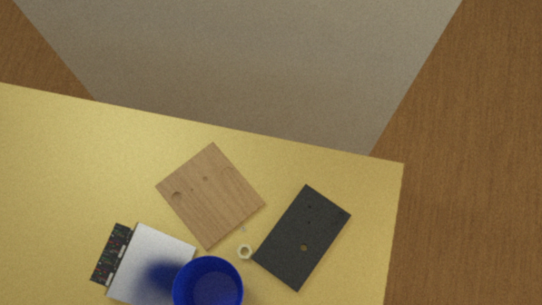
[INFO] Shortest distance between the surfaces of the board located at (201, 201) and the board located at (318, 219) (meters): 0.05
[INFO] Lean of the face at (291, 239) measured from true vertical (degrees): 90
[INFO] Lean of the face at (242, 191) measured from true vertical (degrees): 90
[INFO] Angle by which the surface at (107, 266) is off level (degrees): 0
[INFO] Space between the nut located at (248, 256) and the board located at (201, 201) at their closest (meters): 0.04
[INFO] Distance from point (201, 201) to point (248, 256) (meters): 0.17
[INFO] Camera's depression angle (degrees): 70
